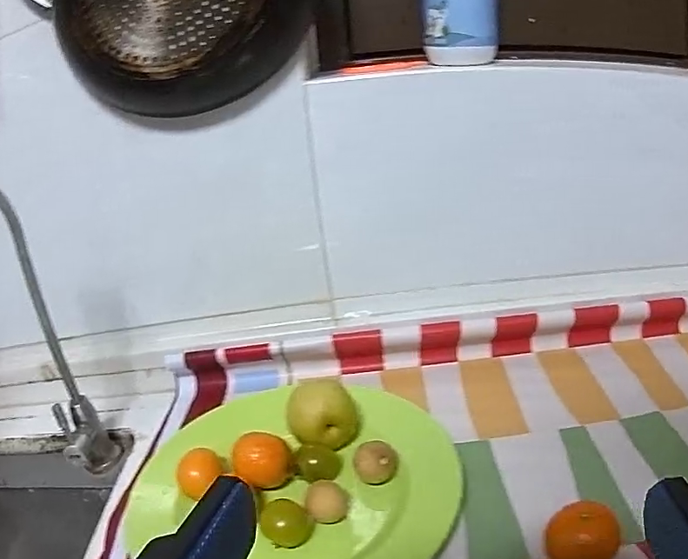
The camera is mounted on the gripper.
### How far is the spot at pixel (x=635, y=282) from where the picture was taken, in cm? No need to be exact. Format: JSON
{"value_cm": 44}

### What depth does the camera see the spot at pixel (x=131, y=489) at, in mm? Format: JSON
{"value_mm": 353}

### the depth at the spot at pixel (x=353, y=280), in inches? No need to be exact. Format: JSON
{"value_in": 18}

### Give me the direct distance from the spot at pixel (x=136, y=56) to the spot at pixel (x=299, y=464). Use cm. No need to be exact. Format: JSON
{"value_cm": 31}

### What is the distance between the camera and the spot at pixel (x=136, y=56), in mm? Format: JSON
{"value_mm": 352}

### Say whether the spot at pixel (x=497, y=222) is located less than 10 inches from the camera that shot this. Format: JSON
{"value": false}

